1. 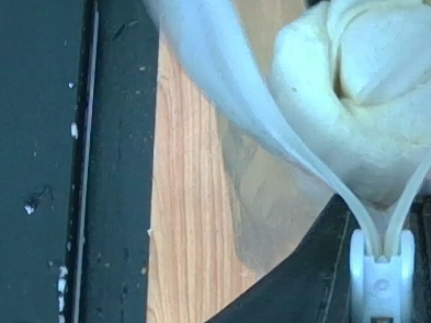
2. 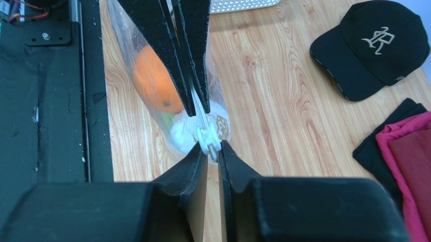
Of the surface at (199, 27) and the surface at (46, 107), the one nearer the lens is the surface at (199, 27).
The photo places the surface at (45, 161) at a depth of 32 cm.
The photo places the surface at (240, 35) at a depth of 45 cm.
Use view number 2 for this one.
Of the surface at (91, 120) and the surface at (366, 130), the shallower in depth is the surface at (91, 120).
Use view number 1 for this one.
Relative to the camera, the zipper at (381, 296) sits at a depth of 10 cm.
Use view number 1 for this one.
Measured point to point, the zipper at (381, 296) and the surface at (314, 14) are 6 cm apart.
